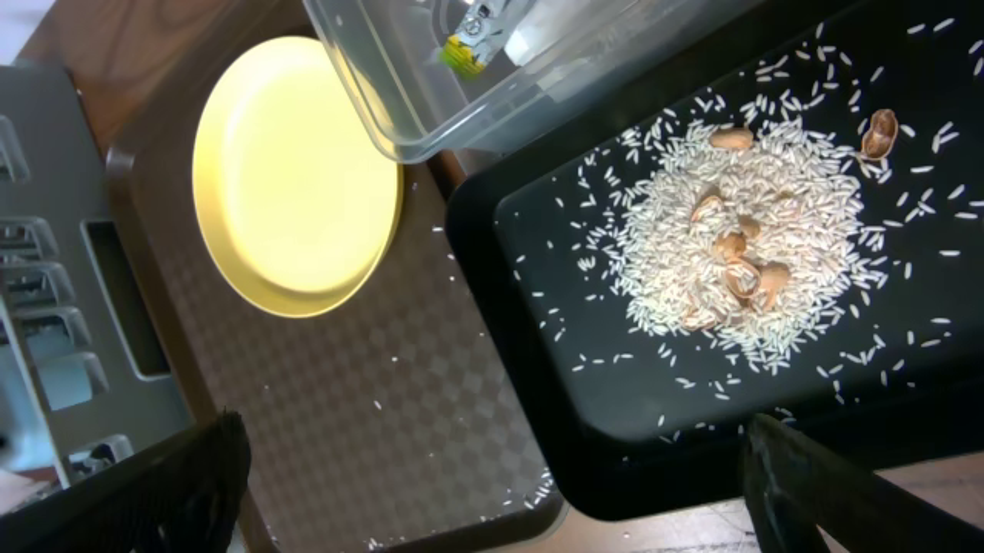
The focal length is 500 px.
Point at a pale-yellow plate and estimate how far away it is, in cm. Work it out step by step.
Pixel: (295, 182)
Edge pixels: (220, 79), (355, 292)
Apparent size = √((355 - 220)² + (292 - 79)²) = 252 px
Physical size ≈ 17.9 cm
Distance = focal length × physical size / apparent size = 500 × 17.9 / 252 = 35.5 cm
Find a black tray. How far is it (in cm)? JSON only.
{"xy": [631, 476], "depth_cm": 26.9}
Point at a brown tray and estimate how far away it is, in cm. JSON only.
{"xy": [397, 475], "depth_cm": 34.3}
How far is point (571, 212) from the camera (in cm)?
27.3
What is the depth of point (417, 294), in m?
0.32
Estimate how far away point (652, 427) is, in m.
0.27
